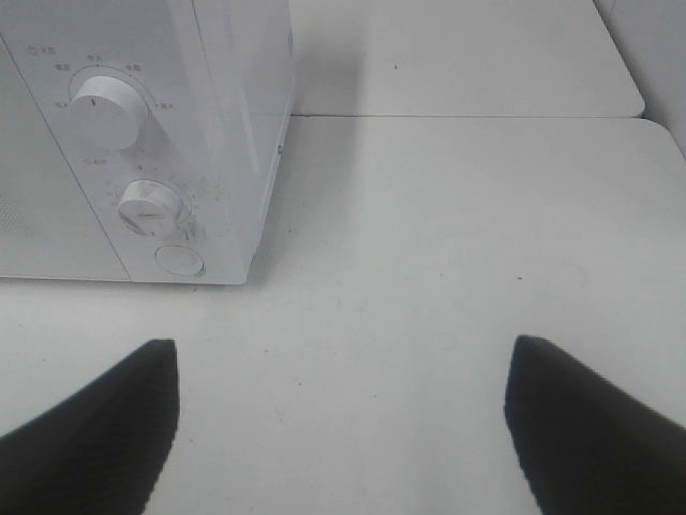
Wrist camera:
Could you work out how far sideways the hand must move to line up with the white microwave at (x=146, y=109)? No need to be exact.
Left 0.11 meters.
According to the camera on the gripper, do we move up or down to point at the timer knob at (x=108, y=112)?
Up.
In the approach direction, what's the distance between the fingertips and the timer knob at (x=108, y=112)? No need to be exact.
0.19 meters.
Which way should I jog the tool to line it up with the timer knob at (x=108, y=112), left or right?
Left.
